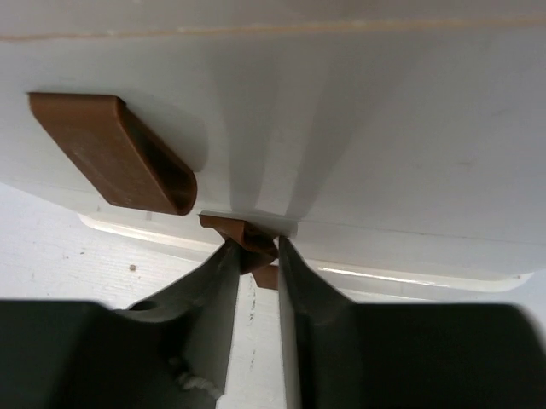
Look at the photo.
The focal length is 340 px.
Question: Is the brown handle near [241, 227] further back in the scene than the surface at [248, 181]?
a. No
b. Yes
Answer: b.

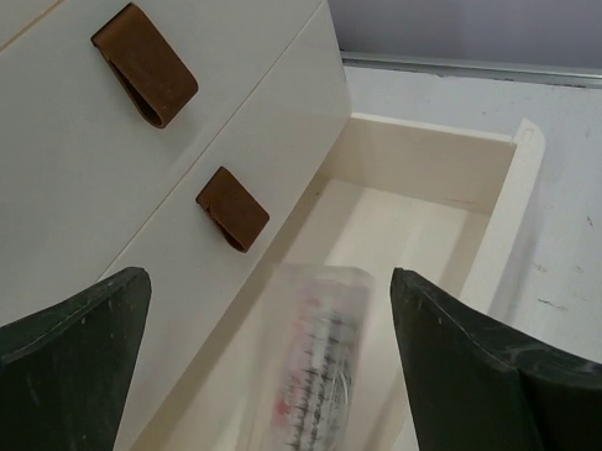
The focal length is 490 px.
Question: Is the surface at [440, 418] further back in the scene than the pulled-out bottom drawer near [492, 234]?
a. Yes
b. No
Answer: b.

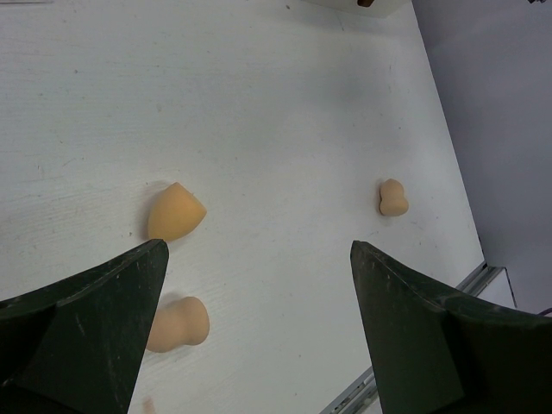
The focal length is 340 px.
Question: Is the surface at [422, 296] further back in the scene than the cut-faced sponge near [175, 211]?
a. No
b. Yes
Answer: a.

